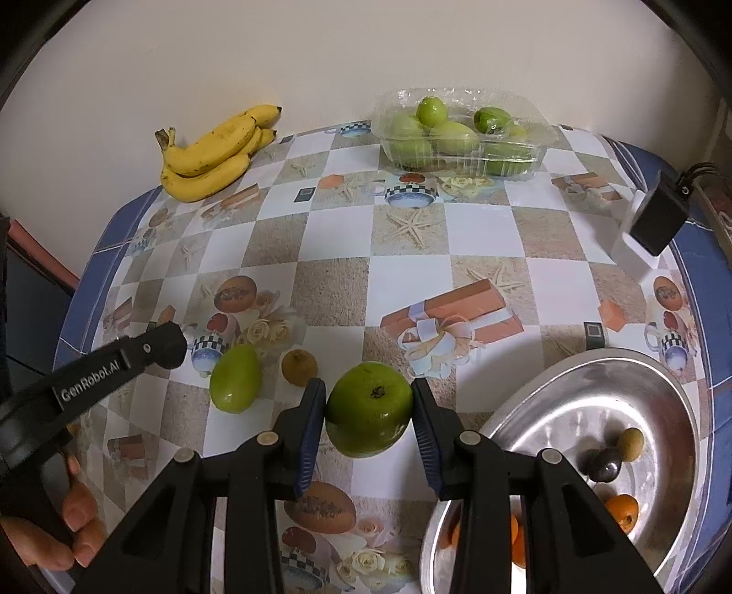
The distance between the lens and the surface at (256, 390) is 19.1 cm.
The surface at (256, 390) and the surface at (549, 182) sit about 34.2 cm from each other.
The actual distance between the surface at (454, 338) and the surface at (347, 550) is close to 16.9 cm.
